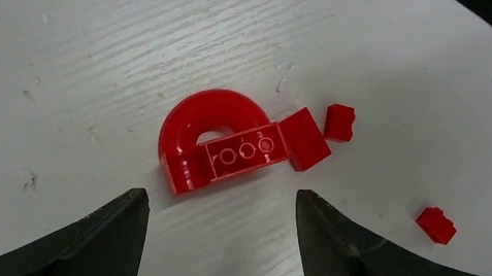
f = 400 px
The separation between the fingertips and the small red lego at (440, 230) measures 0.112 m.
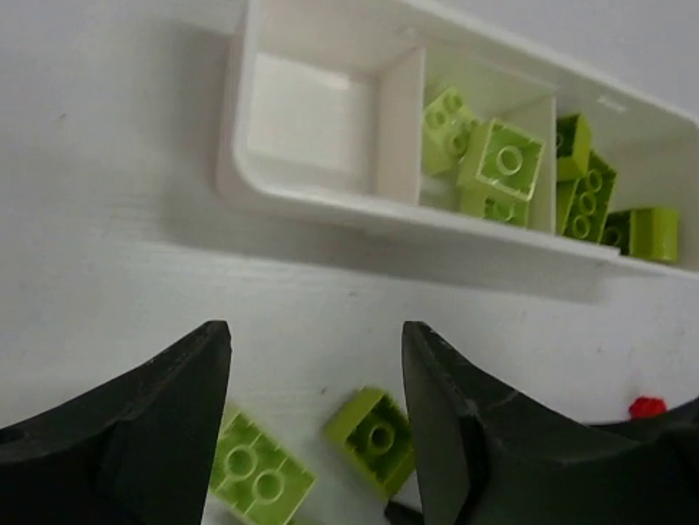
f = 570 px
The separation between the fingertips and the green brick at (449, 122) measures 0.175 m.
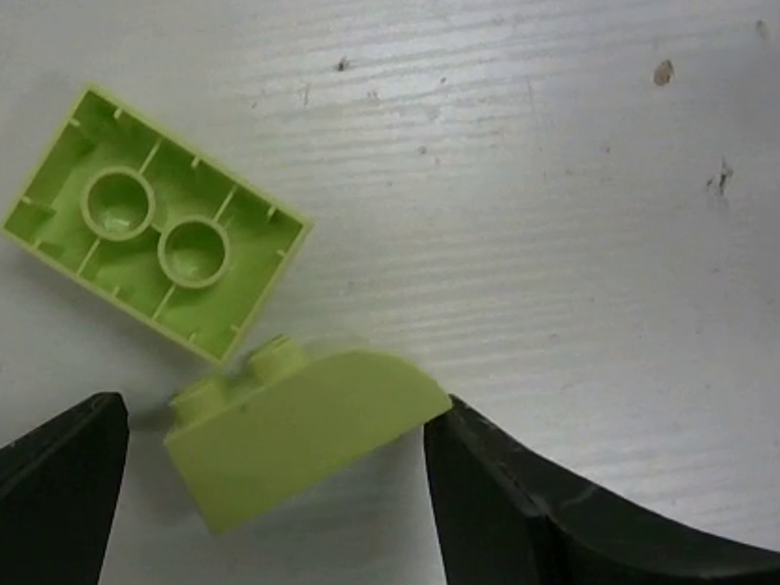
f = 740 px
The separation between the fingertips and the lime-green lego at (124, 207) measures 0.051 m.
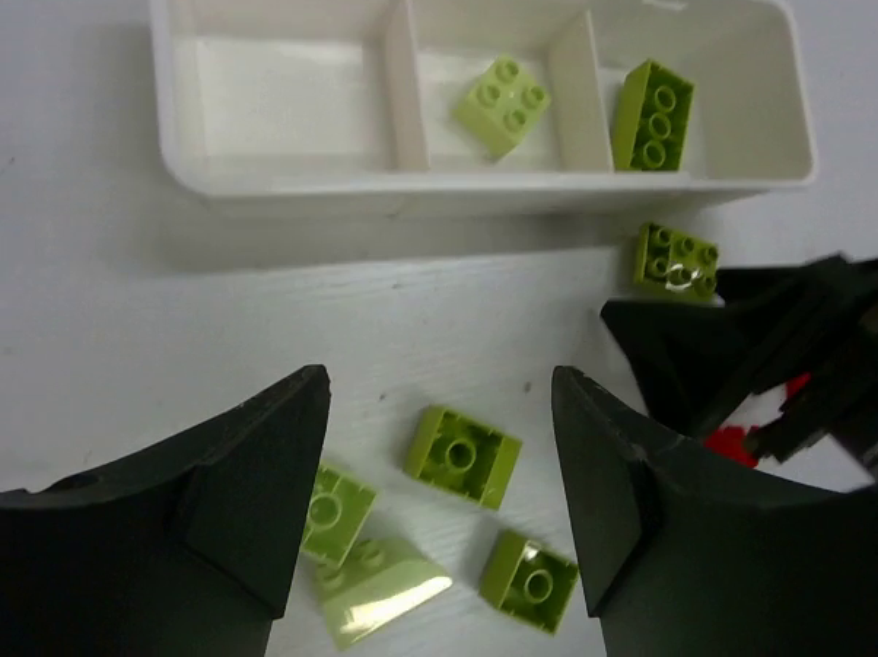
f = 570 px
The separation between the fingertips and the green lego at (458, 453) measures 0.099 m.
